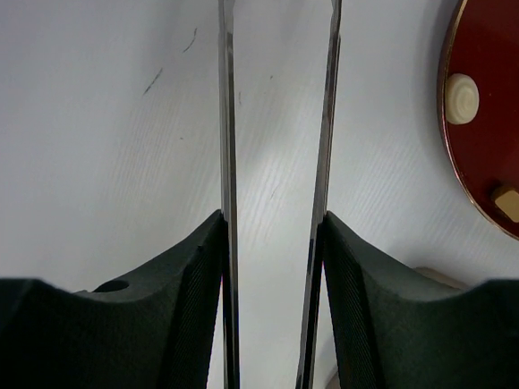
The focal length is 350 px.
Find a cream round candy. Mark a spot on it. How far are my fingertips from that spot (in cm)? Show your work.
Where the fingertips would meet: at (273, 219), depth ≈ 14.9 cm
Cream round candy: at (462, 91), depth ≈ 26.1 cm
Ahead = object depth − fingertip depth = 26.1 − 14.9 = 11.2 cm
Right of the fingertips ≈ 13.9 cm
Down from the fingertips ≈ -8.2 cm
Straight-line distance = √(ahead² + right² + down²) = √(11.2² + 13.9² + (-8.2)²) = 19.6 cm
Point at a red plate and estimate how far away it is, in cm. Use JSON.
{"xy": [509, 18], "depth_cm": 26.0}
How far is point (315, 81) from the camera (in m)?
0.269
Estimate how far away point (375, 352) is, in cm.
7.0
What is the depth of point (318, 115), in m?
0.276
